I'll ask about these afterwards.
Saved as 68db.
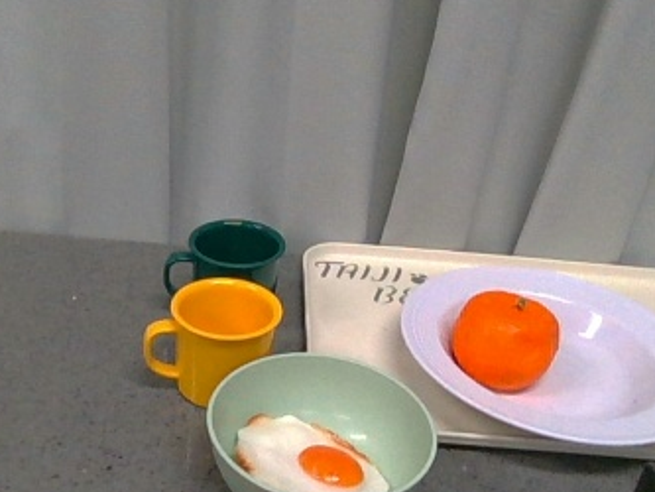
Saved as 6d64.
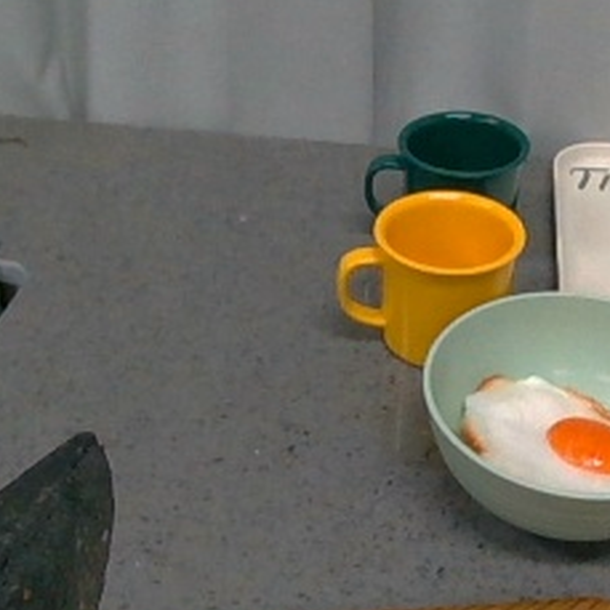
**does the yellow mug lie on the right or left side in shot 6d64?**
right

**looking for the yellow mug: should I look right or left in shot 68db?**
left

